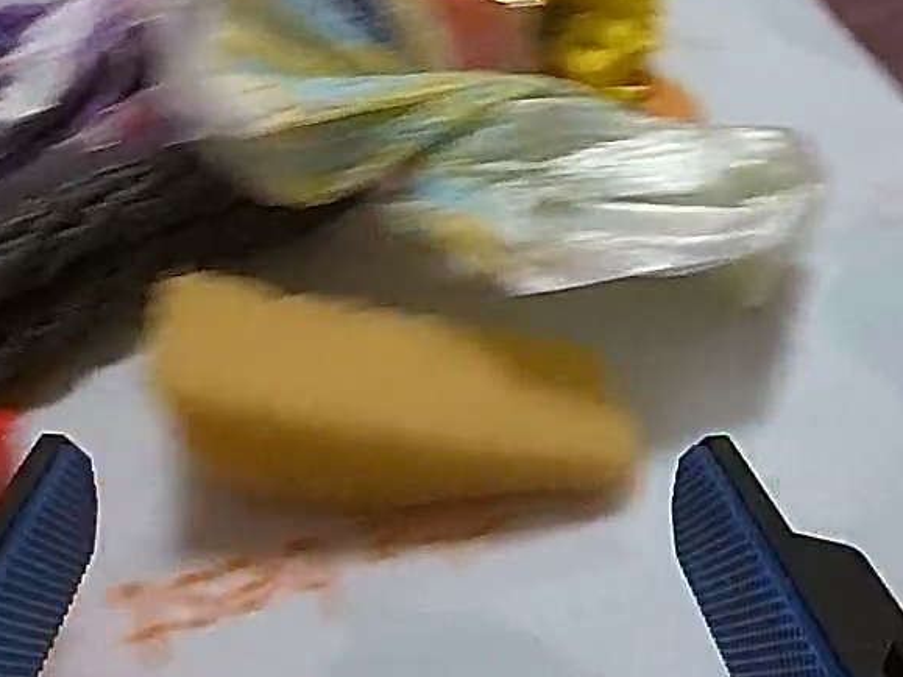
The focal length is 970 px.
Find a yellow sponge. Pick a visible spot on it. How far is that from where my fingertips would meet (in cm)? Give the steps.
Where the fingertips would meet: pixel (380, 456), depth ≈ 13.1 cm
Yellow sponge: pixel (298, 401), depth ≈ 15.8 cm
Forward = object depth - fingertip depth = 15.8 - 13.1 = 2.7 cm
Right of the fingertips ≈ -1.4 cm
Down from the fingertips ≈ -0.2 cm
Distance = √(forward² + right² + down²) = √(2.7² + (-1.4)² + (-0.2)²) = 3.0 cm
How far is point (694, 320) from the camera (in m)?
0.202
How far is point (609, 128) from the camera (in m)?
0.180
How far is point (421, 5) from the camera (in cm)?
20.6
